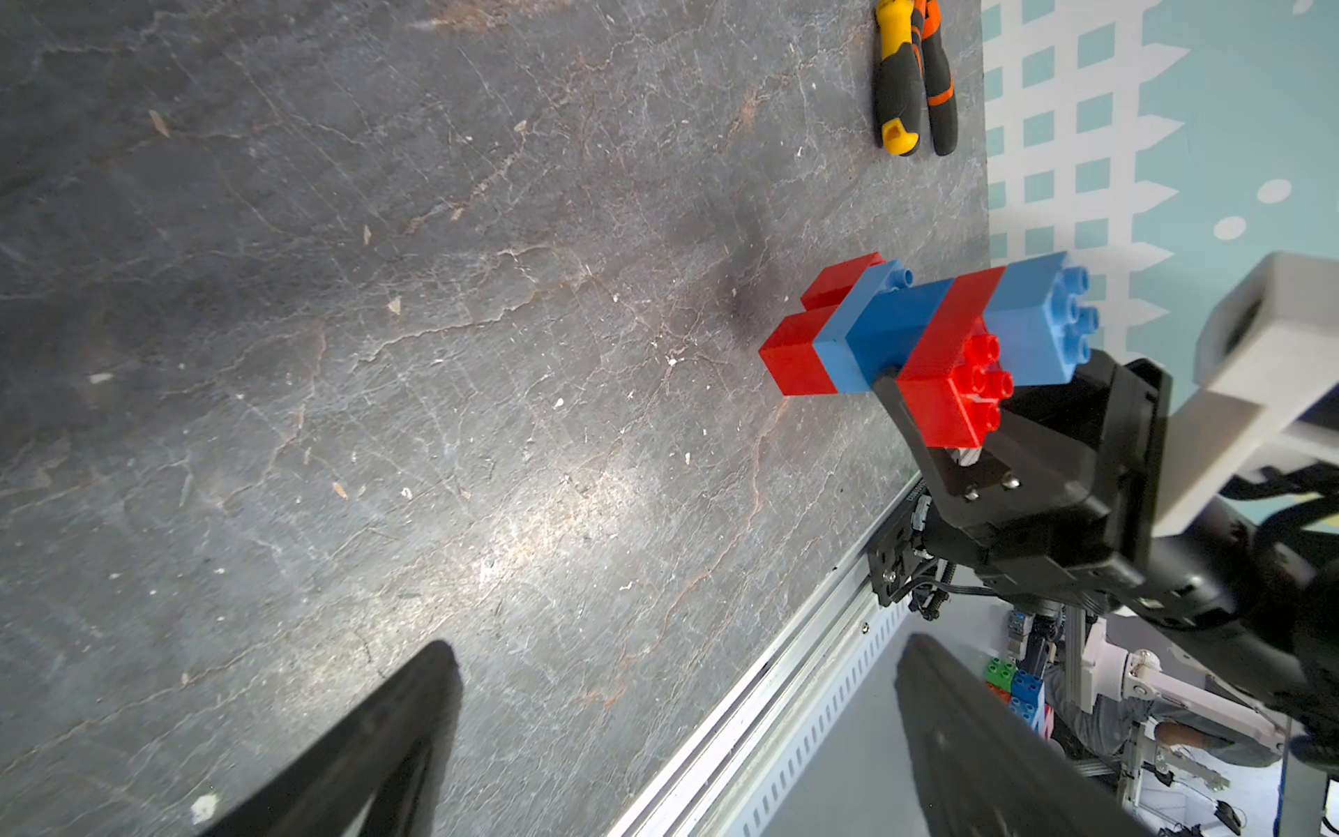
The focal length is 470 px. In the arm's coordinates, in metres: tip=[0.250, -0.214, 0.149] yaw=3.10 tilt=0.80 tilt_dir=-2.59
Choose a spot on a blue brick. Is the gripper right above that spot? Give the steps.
Blue brick: at (1039, 321)
Spot straight below the gripper: (464, 519)
Error right in the image ≈ 0.137 m
Error up in the image ≈ 0.074 m
Image right, in the arm's axes = (cos(yaw), sin(yaw)) = (cos(3.10), sin(3.10)) = (-0.999, 0.042)
Image up, in the arm's axes = (-sin(yaw), cos(yaw)) = (-0.042, -0.999)
Move = error right × image right + error up × image up = 0.137 × (-0.999, 0.042) + 0.074 × (-0.042, -0.999) = (-0.140, -0.068) m
Target = tip + move = (0.250, -0.214) + (-0.140, -0.068) = (0.110, -0.282) m
Length of the move = √((-0.140)² + (-0.068)²) = 0.156 m
Lined up (within 0.02 m)? 0.156 ≥ 0.02, so no
